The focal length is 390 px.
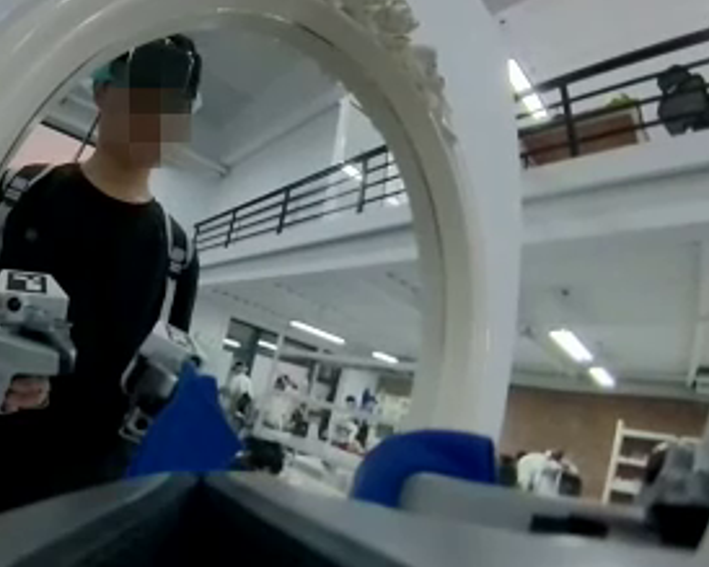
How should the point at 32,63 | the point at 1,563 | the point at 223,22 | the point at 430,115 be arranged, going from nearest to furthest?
the point at 1,563
the point at 32,63
the point at 223,22
the point at 430,115

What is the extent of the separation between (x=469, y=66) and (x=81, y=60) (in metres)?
0.641

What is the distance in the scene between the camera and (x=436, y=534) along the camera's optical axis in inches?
3.00

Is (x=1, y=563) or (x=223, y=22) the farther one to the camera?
(x=223, y=22)

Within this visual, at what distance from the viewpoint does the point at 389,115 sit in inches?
17.10

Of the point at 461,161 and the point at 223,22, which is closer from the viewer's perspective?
the point at 223,22

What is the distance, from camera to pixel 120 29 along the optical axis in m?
0.190

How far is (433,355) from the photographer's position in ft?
1.542

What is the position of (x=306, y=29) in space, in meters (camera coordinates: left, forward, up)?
(0.029, 0.337, 0.238)

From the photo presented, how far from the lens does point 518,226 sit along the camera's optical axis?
0.748m

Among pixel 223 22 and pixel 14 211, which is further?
pixel 14 211

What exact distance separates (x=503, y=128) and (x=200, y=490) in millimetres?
809

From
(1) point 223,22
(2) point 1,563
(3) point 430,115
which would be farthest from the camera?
(3) point 430,115

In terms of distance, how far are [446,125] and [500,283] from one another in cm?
28.9

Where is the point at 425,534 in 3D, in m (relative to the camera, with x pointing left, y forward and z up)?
(-0.018, 0.076, -0.050)

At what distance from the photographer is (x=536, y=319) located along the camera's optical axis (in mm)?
4627

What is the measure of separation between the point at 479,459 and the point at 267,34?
36.8cm

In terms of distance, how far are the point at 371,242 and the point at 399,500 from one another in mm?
3411

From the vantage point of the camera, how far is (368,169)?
12.486 ft

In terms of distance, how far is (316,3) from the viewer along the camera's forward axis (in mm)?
313

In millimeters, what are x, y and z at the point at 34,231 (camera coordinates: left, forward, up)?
(501, 479, 88)

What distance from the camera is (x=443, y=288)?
0.473m

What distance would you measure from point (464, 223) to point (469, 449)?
1.030ft
